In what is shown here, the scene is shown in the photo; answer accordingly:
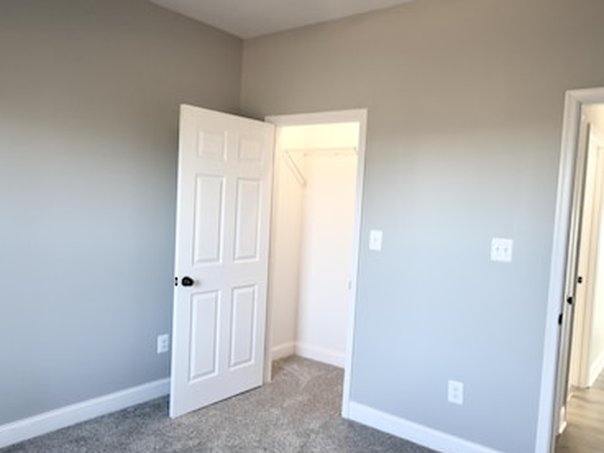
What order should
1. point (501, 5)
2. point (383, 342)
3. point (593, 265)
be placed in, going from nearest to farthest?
point (501, 5) < point (383, 342) < point (593, 265)

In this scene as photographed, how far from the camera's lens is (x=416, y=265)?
112 inches

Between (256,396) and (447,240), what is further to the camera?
(256,396)

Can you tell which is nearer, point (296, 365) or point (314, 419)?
point (314, 419)

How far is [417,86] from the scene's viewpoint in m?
2.83

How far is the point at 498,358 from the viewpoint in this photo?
253cm

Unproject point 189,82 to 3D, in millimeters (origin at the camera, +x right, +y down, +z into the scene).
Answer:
(-765, -995, 3475)

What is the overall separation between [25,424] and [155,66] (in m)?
2.26

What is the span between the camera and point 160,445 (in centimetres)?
279

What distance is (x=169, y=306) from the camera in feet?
11.5

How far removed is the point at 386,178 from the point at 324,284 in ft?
5.21

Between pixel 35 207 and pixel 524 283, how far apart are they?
265cm

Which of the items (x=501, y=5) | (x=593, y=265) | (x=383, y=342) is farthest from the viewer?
(x=593, y=265)

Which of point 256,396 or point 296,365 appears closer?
point 256,396

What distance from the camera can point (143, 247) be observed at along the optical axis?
3.31m

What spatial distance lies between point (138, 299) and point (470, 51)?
256cm

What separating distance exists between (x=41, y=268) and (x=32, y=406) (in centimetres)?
78

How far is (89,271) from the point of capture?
120 inches

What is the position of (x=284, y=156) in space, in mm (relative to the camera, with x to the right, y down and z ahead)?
(-133, -598, 4227)

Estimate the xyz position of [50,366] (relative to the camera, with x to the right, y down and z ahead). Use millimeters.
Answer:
(-1436, 810, 2933)

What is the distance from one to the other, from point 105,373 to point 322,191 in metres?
2.17

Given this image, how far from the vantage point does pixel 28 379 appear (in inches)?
112

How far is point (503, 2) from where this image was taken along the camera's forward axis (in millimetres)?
2505
